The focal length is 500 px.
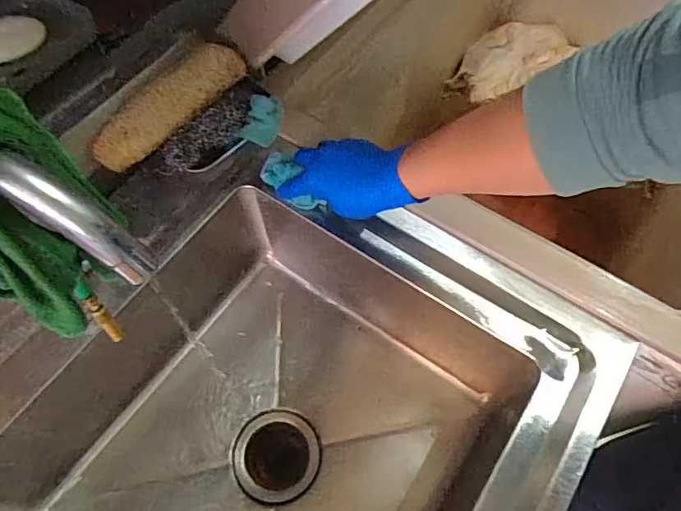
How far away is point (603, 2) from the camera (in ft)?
4.019

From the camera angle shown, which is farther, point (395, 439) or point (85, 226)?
point (395, 439)

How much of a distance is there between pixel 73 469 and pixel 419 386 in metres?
0.463

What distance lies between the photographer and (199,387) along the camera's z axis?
696 mm

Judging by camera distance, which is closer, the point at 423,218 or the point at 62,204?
the point at 62,204

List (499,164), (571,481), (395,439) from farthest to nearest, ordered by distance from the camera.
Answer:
(395,439)
(571,481)
(499,164)

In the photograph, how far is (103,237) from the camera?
0.269 metres

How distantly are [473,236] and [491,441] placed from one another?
28.2 centimetres

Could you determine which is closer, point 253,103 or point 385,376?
point 253,103

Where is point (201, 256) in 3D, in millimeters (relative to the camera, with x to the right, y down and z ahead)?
(-191, 2, 692)

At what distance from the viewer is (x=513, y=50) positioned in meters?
1.282

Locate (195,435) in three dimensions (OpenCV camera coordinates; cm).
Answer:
(-19.4, 24.0, 67.0)

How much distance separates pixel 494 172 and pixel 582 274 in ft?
0.711

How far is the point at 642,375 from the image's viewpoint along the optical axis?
58.1 cm

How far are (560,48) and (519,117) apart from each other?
3.523 feet

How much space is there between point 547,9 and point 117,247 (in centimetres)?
131.8

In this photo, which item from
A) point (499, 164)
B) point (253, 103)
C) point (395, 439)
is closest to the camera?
point (499, 164)

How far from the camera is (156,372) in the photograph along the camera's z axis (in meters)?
0.687

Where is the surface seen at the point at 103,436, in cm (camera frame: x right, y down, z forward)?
(-31.0, 23.7, 65.7)

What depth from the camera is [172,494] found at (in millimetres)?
634

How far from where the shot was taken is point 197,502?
2.074 feet

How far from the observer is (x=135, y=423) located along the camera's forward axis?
669 mm

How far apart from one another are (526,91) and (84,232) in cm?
31.8
